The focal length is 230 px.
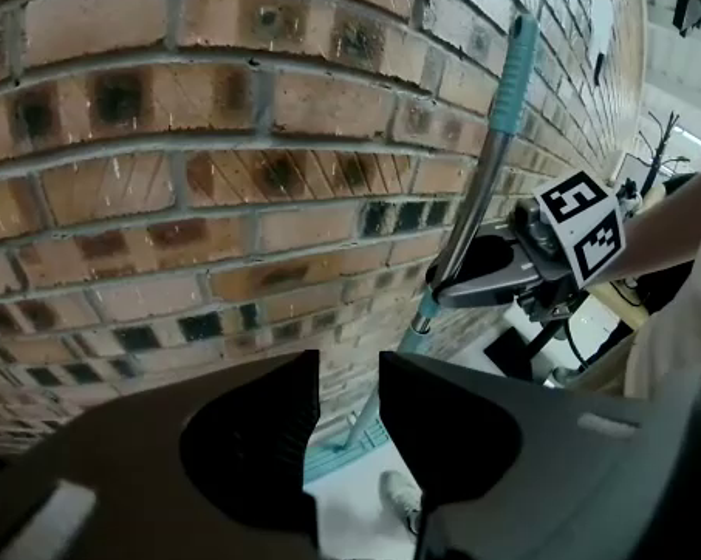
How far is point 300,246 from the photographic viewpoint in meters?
0.252

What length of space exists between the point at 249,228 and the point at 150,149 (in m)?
0.108

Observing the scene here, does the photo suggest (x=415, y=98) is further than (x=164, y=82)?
Yes

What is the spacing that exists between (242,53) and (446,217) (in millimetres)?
352

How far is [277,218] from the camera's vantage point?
0.213 metres

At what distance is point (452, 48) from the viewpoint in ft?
0.534

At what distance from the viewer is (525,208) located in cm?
19.5

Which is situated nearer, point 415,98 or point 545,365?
point 415,98

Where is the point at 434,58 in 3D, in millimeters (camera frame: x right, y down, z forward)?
(88, -220, 164)

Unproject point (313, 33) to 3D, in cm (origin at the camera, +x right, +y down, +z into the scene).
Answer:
(-2.7, -18.0, 11.3)

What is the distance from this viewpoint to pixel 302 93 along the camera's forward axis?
0.144 metres

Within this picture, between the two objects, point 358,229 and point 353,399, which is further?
point 353,399

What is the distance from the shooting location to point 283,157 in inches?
6.88

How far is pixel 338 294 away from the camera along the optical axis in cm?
34.7

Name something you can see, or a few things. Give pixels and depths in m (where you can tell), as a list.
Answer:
- teal grip (512, 71)
- brick wall (158, 133): 0.114 m

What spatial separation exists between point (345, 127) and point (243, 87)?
0.309ft

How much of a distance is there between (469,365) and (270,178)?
4.806ft

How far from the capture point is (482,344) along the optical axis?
140.0cm
